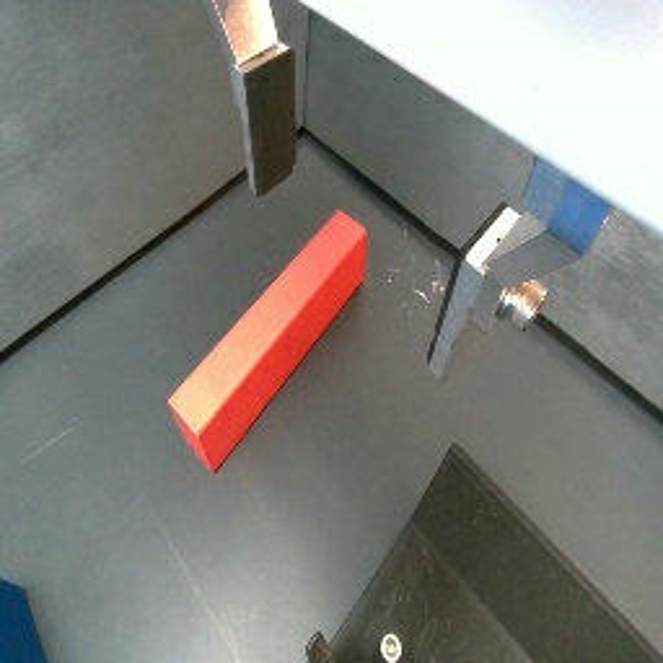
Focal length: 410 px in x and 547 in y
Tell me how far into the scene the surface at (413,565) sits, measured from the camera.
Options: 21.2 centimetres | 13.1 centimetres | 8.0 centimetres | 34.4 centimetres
21.2 centimetres

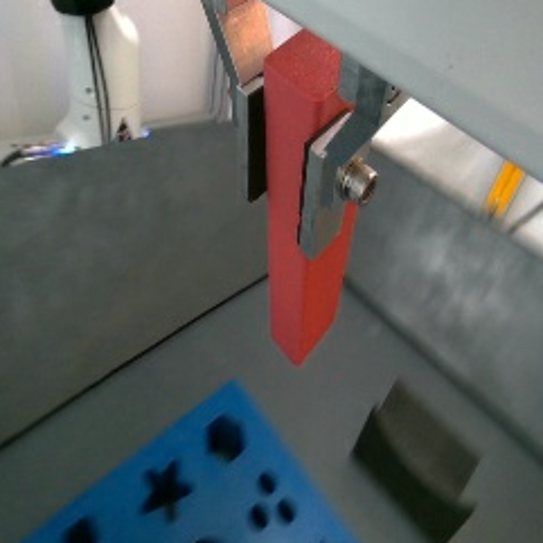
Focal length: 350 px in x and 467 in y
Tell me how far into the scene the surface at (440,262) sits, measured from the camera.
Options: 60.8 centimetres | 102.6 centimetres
60.8 centimetres

